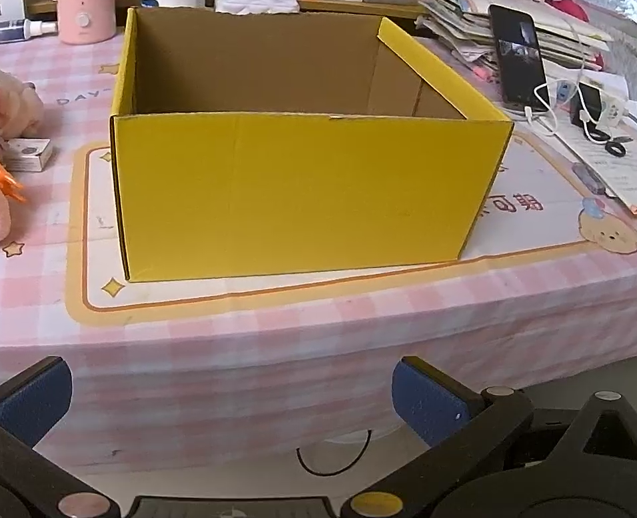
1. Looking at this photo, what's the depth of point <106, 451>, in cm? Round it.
34 centimetres.
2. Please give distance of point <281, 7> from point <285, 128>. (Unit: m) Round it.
0.51 metres.
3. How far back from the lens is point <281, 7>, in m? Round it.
0.67 metres.
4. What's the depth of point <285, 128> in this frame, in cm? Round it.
25 centimetres.
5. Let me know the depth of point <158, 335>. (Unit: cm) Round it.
28 centimetres.
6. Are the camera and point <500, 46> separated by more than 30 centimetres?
Yes.
